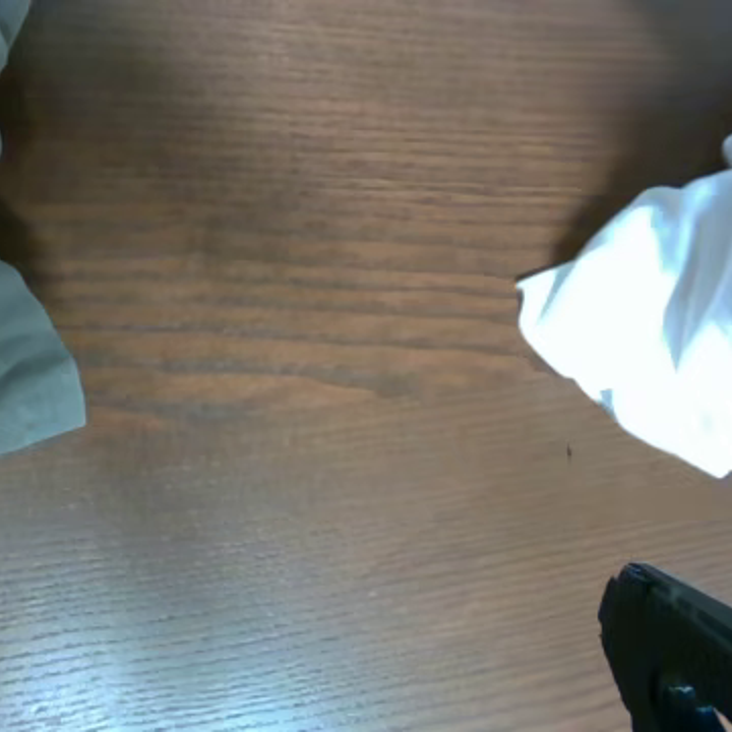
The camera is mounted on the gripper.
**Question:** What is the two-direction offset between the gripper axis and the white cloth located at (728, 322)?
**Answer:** right by 17.5 cm, down by 2.7 cm

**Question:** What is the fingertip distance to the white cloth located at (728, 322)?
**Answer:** 24.9 cm

